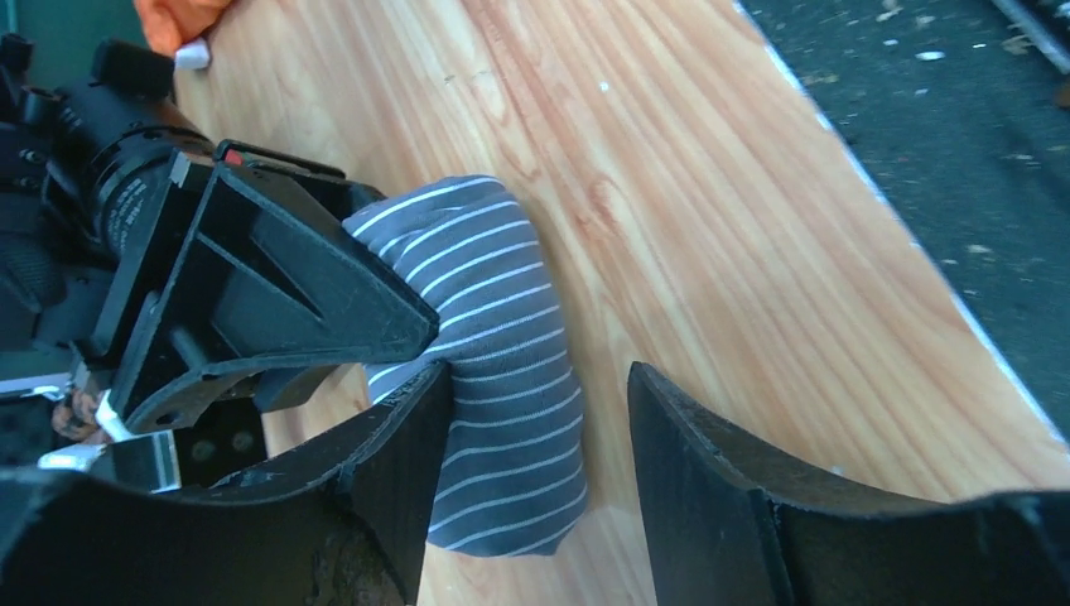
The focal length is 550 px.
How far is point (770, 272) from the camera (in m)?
0.13
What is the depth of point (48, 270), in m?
0.21
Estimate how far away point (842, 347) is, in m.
0.12
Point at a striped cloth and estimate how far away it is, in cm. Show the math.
Position in the image: (451, 232)
Endpoints: (423, 188), (517, 555)
Size in the image = sqrt((517 - 423)^2 + (555 - 188)^2) = 379 px
Physical size ≈ 10.1 cm
Distance = focal length * physical size / size in the image = 550 * 10.1 / 379 = 14.7 cm
